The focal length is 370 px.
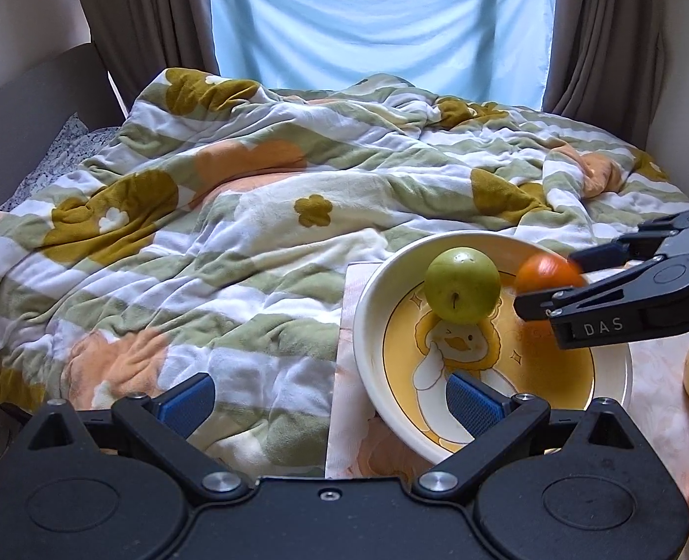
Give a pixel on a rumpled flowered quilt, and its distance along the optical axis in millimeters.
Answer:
[241, 224], 586 millimeters

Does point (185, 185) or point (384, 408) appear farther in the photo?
point (185, 185)

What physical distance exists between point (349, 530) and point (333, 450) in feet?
0.504

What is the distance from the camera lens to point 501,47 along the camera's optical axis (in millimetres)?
1089

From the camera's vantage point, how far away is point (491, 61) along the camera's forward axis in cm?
113.8

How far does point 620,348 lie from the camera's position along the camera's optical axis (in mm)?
197

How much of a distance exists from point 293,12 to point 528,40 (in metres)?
0.878

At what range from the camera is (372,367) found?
0.658 ft

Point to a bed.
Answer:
[0,111]

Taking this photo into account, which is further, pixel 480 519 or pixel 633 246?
pixel 633 246

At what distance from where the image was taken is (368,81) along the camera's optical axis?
1.055 m

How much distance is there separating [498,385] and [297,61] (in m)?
1.353

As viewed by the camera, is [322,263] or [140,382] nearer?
[140,382]

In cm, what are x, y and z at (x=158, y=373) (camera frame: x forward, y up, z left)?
(44.1, -12.5, 25.1)

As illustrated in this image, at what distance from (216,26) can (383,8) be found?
622 mm

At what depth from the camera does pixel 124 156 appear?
0.713 metres

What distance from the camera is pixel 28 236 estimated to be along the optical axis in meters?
0.491

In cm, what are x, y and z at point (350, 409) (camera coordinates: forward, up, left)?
(20.8, -7.7, -0.4)

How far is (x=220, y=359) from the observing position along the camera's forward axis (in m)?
0.437
